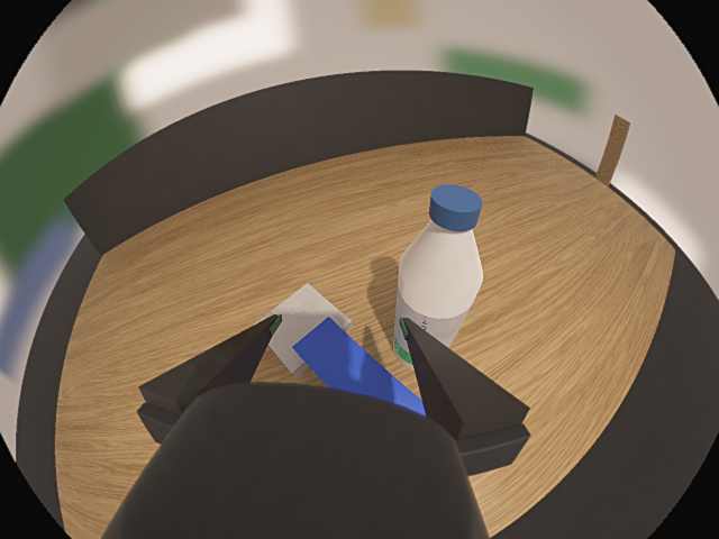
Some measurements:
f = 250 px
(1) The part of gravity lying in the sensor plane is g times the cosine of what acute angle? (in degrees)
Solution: 48°.
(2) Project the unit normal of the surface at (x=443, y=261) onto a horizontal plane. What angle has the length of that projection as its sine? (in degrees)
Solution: 64°.
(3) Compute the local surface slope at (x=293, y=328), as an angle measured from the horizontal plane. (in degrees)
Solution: 0°.
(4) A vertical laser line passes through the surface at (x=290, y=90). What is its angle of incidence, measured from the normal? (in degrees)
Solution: 90°.
